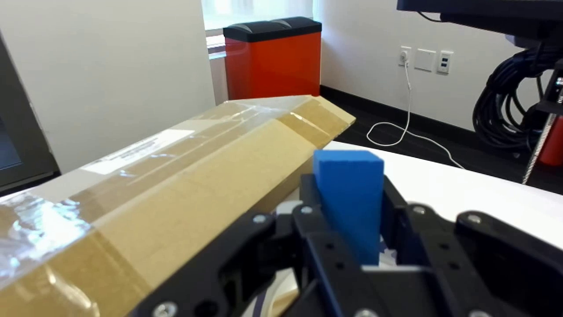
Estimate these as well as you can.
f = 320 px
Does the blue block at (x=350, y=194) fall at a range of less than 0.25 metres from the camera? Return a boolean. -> true
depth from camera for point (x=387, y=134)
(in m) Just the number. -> 1.942
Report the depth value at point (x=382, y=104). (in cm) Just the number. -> 211.0
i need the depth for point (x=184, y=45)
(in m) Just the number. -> 1.398
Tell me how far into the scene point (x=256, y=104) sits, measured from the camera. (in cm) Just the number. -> 29.0
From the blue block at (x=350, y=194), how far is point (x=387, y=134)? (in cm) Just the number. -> 189.3
